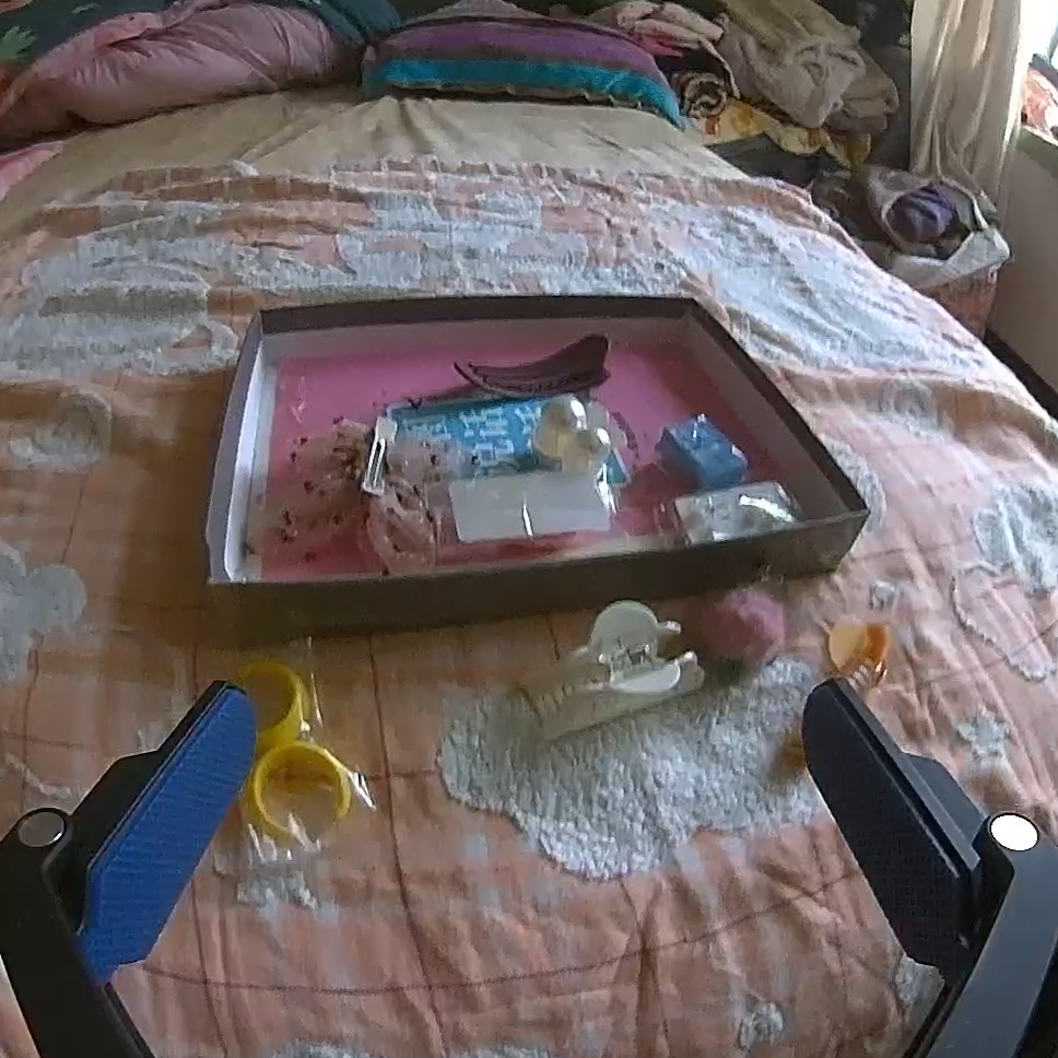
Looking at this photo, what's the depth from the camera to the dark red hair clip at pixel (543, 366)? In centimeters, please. Approximately 41.4 cm
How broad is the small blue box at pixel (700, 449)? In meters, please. Approximately 0.045 m
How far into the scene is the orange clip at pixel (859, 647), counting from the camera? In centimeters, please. Approximately 28.5 cm
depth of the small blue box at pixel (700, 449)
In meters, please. Approximately 0.343 m
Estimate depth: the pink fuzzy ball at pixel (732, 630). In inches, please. Approximately 10.6 in
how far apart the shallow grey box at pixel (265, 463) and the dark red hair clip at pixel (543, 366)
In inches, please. Approximately 7.1 in
